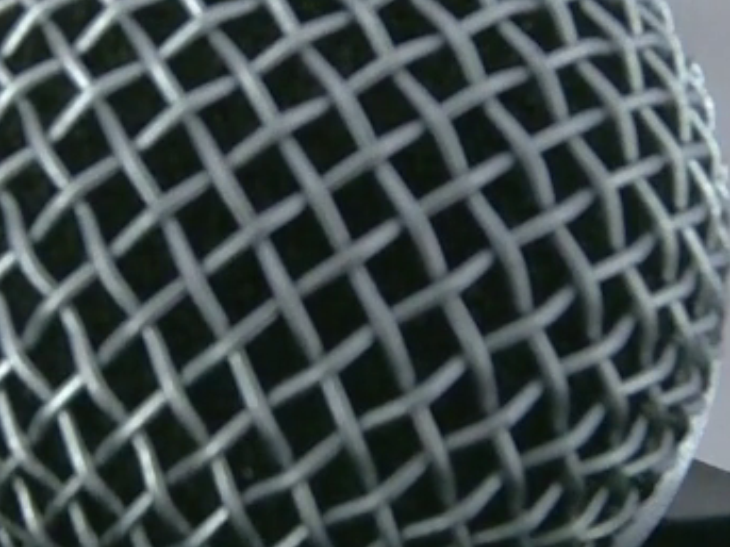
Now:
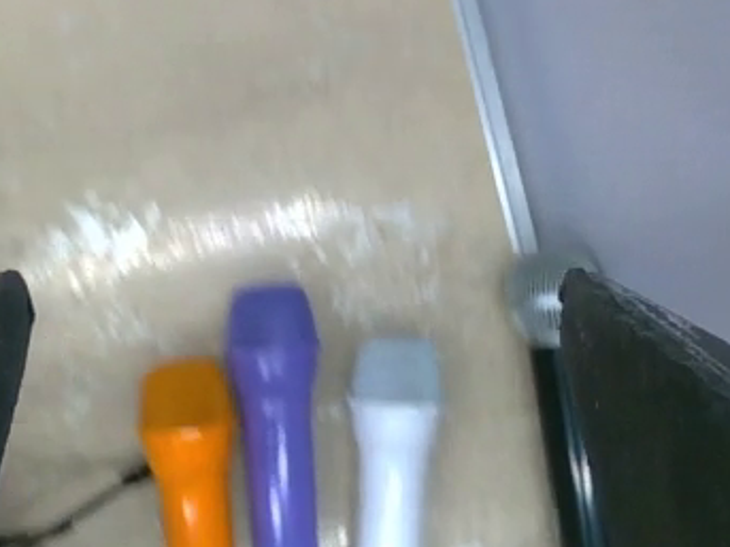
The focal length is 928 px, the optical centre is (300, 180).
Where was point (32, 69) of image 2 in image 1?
out of view
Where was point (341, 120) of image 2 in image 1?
out of view
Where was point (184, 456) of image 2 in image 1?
hidden
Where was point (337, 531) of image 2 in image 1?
hidden
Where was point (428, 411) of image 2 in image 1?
hidden
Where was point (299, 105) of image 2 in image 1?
out of view
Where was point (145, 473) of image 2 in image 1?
out of view
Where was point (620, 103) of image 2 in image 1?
out of view
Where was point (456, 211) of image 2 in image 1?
out of view
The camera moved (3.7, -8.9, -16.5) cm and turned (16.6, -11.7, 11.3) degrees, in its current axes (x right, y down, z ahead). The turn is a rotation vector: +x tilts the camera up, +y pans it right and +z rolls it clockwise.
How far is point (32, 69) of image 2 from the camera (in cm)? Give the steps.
Same point in image 1: out of view, so can't triangulate
Depth by eye ~ 50.8 cm
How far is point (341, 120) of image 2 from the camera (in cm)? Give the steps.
Same point in image 1: out of view, so can't triangulate
Depth by eye ~ 51.8 cm
